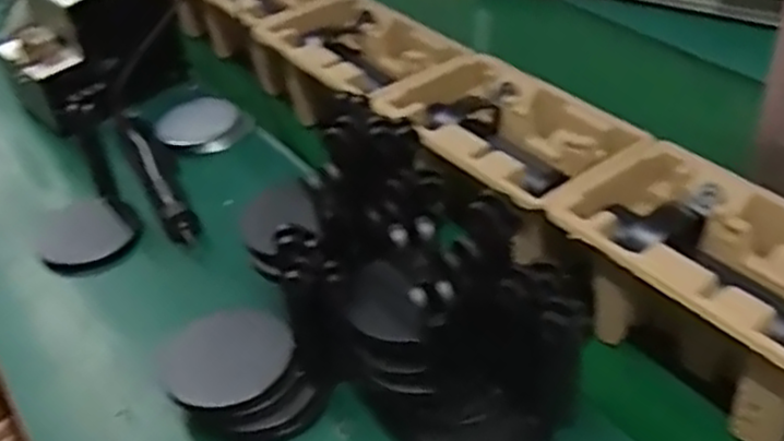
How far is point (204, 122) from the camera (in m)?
0.906
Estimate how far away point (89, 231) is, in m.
0.786
